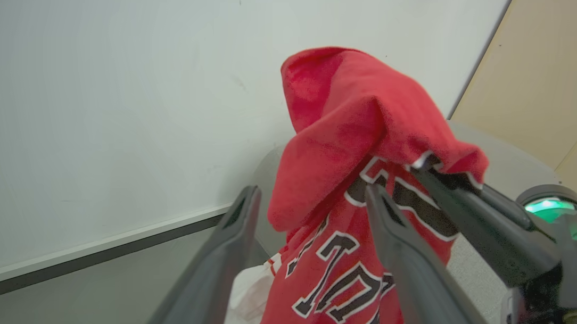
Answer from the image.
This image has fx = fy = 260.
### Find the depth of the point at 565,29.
I'd estimate 87.5 centimeters.

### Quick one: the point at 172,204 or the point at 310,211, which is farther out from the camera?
That's the point at 172,204.

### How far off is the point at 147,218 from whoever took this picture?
Depth: 66.3 centimeters.

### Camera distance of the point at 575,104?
Estimated at 84.6 centimeters.

